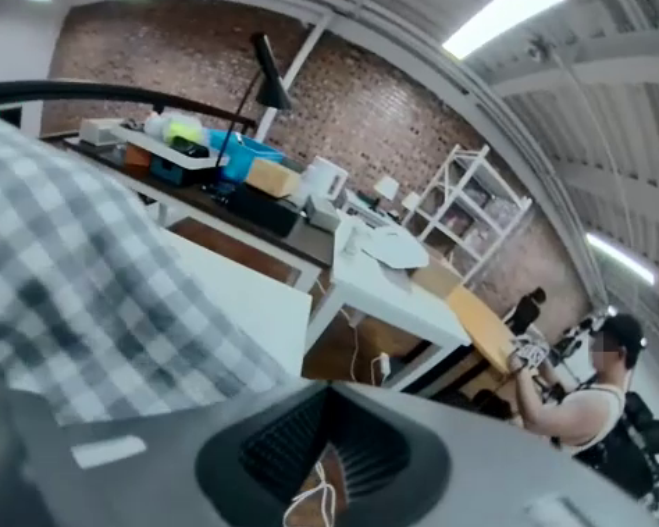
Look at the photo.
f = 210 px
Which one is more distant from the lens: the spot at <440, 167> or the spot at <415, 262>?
the spot at <440, 167>
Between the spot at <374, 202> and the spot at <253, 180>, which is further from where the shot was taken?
the spot at <374, 202>
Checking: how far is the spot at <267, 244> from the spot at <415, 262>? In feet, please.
1.7 ft
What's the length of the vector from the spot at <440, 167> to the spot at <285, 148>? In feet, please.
6.4 ft
